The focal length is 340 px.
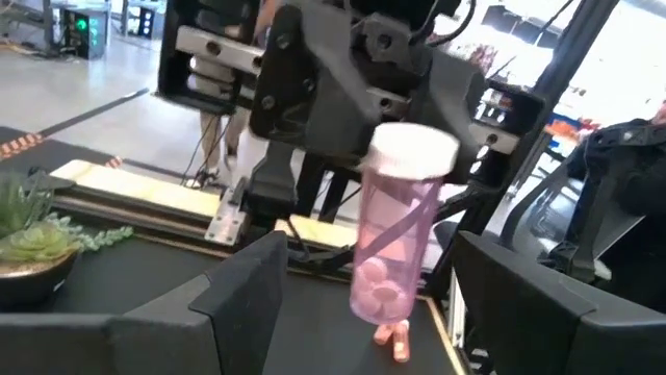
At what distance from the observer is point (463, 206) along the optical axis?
0.573 meters

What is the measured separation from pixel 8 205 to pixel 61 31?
175.62 inches

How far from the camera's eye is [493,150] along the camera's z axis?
188 mm

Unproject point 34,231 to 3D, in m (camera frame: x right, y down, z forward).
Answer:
(-0.344, 0.047, 0.382)

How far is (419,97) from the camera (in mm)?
145

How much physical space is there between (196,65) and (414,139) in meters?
0.118

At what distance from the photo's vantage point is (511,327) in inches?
2.94

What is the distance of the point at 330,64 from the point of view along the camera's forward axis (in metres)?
0.113

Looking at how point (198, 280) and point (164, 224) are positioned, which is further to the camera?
point (164, 224)

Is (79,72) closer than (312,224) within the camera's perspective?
No

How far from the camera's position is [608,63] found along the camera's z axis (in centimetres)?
349.2

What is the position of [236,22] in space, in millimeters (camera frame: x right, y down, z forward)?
(-45, -76, 152)

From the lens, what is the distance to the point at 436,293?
65.0 cm

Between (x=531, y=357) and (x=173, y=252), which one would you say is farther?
(x=173, y=252)

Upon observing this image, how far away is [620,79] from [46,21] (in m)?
5.960

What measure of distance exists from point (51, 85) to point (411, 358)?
369.5 cm

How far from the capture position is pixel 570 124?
3700 mm
